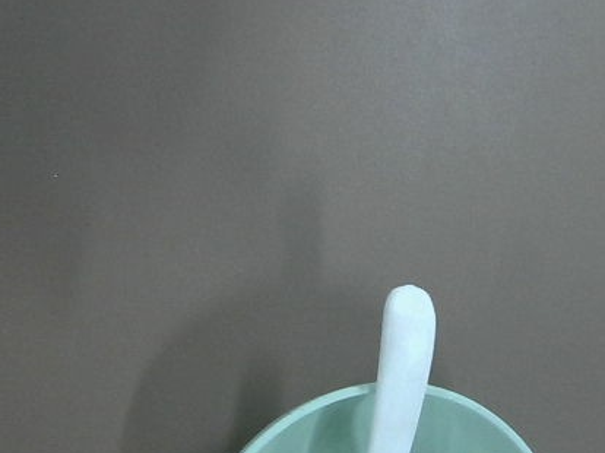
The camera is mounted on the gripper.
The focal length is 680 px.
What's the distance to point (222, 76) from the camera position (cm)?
27.1 centimetres.
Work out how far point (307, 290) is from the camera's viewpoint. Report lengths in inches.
10.6 inches.
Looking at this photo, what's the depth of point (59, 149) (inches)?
10.1 inches.
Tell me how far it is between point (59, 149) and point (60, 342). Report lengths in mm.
70 millimetres.
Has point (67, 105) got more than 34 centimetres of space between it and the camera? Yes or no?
No.
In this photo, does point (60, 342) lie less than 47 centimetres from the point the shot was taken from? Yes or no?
Yes.
